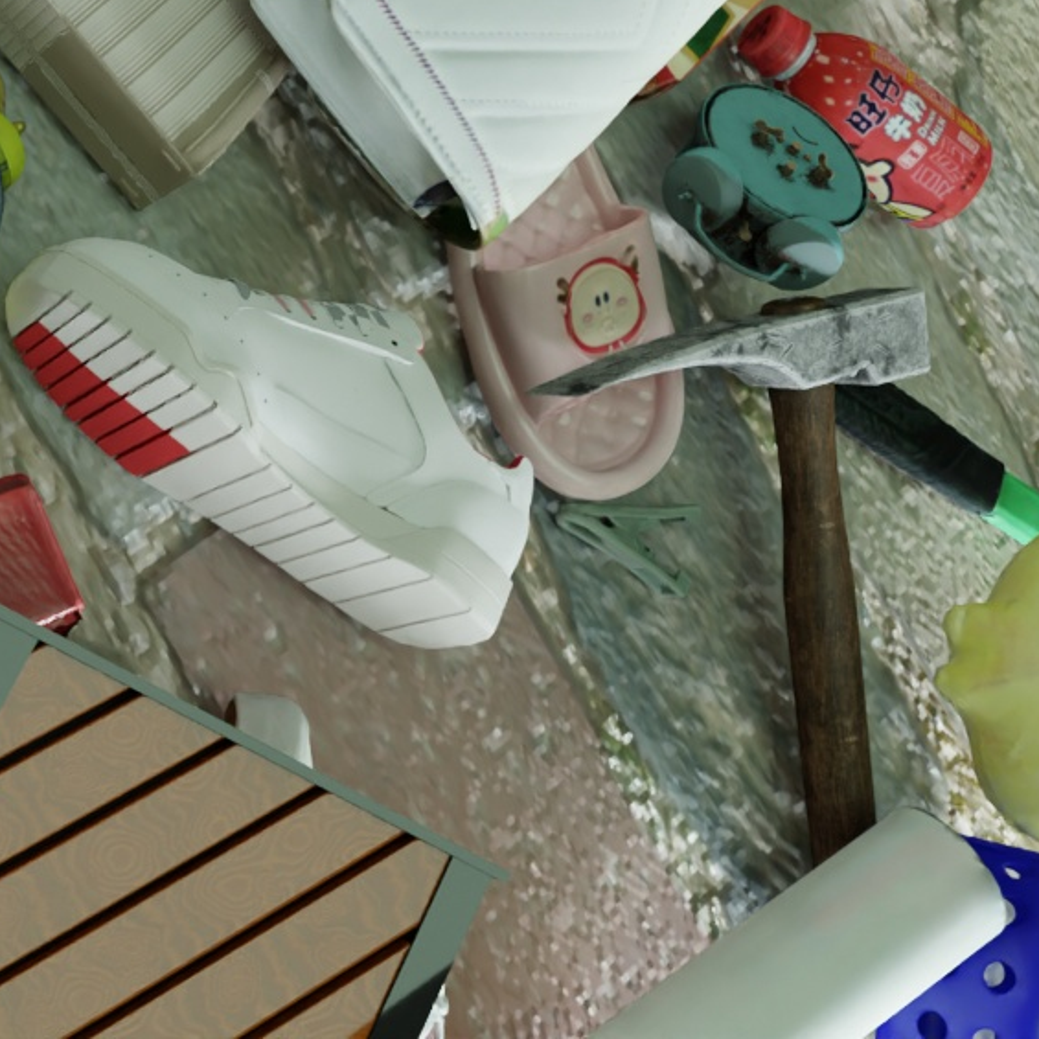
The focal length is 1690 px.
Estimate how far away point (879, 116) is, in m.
0.801
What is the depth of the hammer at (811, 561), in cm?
75.8
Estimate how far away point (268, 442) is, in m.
0.625
